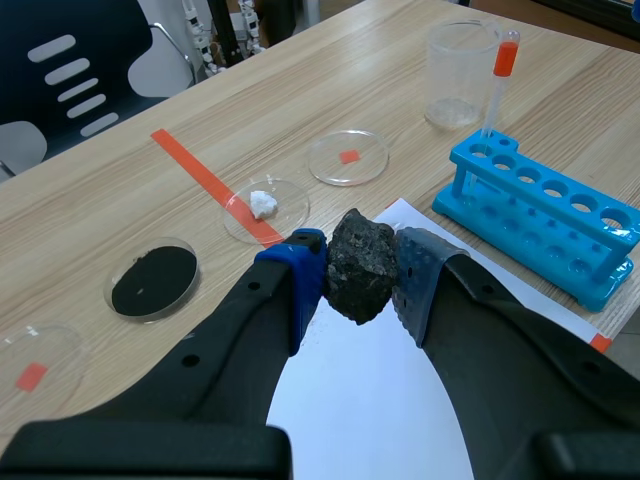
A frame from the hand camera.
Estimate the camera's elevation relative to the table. 0.299 m
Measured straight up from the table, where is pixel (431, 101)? 0.028 m
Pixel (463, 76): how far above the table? 0.066 m
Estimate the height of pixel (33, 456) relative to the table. 0.250 m
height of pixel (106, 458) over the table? 0.248 m
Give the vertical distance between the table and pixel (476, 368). 0.198 m
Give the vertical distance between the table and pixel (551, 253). 0.021 m
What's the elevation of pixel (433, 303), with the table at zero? 0.190 m
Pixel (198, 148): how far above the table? 0.000 m
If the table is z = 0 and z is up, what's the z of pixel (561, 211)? 0.075 m
